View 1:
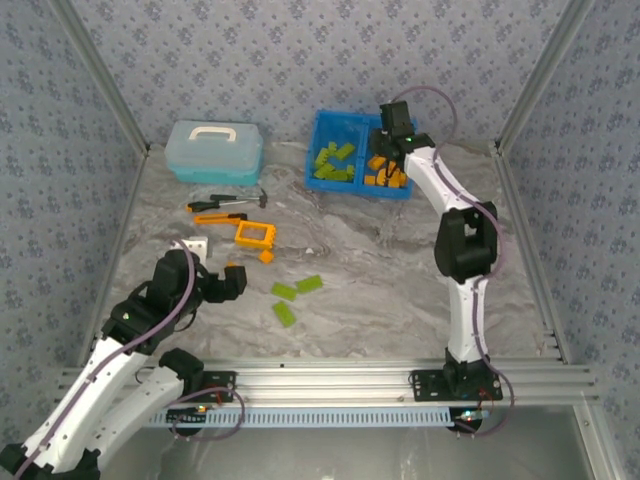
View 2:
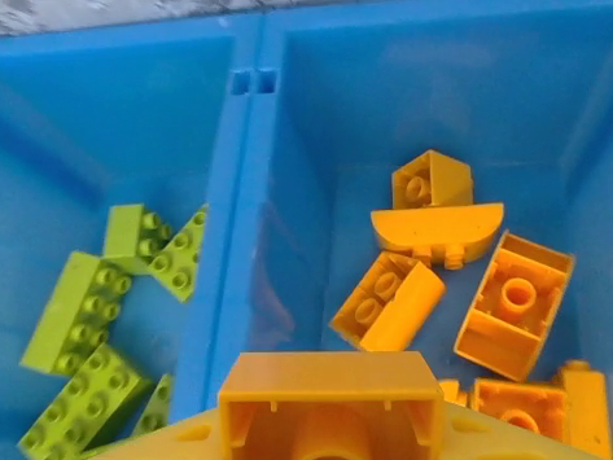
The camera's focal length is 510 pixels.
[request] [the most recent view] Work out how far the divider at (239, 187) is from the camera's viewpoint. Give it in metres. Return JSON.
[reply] {"result_m": 0.183}
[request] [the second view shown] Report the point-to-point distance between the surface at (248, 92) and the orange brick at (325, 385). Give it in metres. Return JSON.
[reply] {"result_m": 0.150}
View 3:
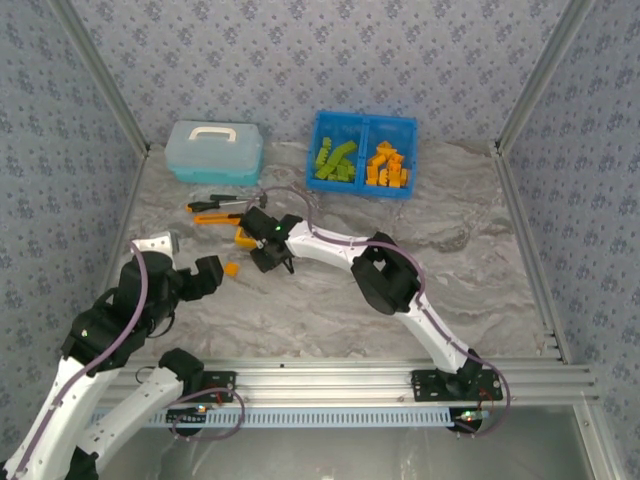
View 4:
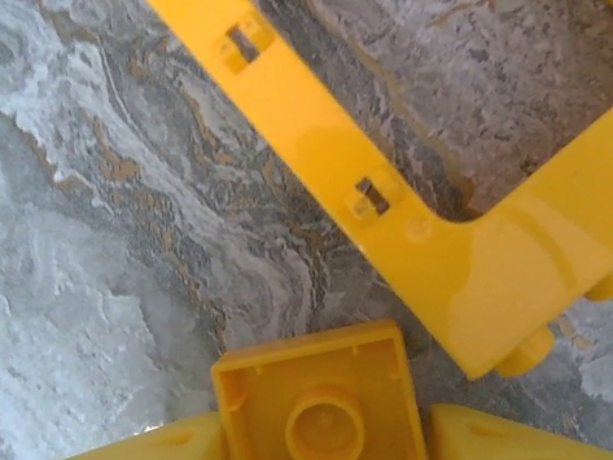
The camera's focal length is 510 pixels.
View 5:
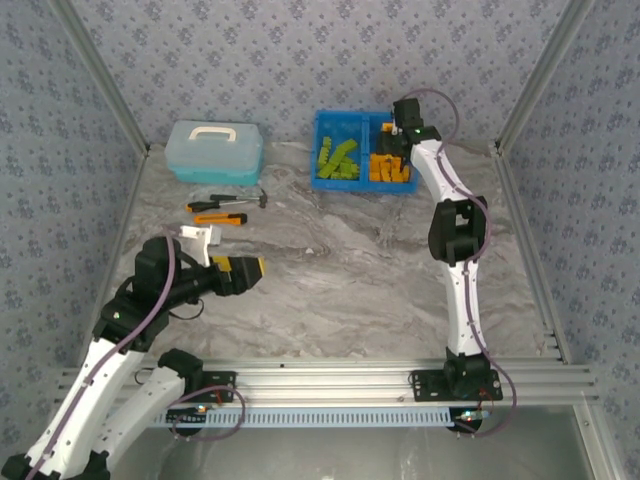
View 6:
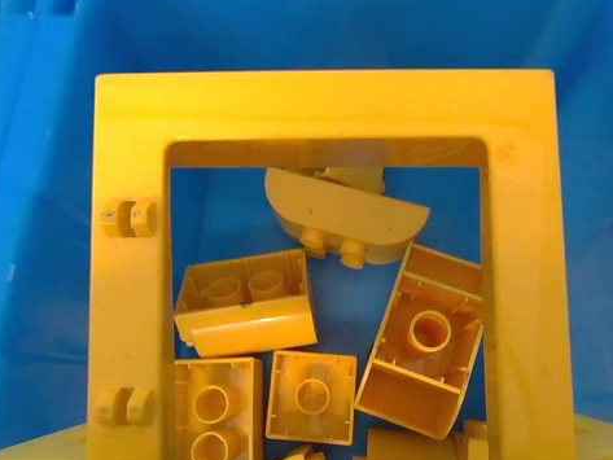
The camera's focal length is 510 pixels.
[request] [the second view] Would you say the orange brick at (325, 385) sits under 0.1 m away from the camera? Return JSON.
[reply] {"result": true}
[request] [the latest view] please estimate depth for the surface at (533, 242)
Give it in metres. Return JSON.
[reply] {"result_m": 0.066}
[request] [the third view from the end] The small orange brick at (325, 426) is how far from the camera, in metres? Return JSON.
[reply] {"result_m": 0.086}
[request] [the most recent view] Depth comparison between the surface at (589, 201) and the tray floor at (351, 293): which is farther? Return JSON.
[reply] {"result": "tray floor at (351, 293)"}
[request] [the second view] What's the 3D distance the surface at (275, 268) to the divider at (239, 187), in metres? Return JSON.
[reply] {"result_m": 0.033}
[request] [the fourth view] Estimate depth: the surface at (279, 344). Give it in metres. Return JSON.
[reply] {"result_m": 0.089}
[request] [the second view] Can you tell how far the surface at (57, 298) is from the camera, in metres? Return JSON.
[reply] {"result_m": 0.272}
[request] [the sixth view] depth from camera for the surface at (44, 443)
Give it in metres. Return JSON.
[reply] {"result_m": 0.077}
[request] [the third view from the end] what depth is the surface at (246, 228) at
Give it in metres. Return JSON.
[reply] {"result_m": 0.096}
